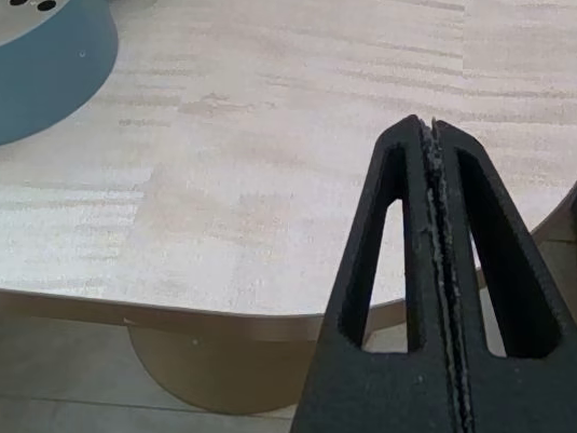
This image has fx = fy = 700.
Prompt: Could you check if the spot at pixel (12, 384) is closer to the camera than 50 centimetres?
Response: no

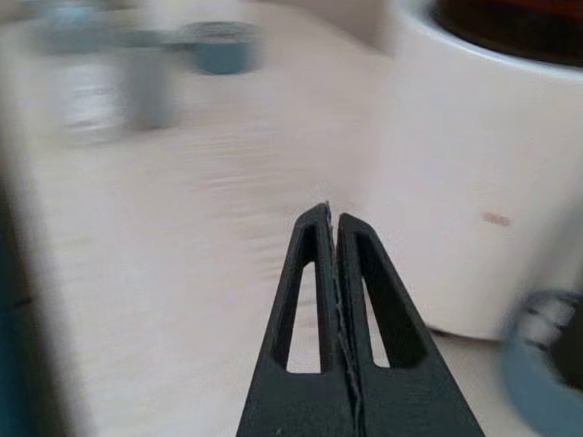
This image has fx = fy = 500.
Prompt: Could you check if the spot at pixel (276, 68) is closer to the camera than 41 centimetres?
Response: no

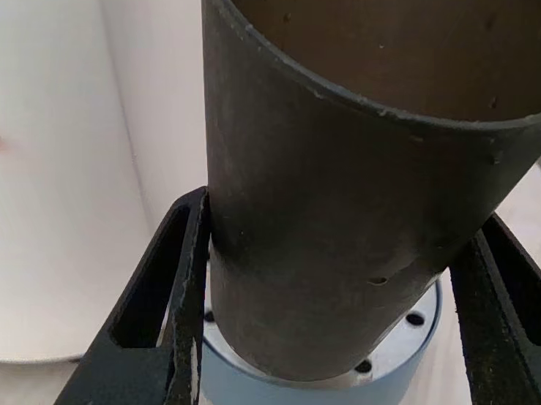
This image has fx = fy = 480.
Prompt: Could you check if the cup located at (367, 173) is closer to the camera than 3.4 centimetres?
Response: no

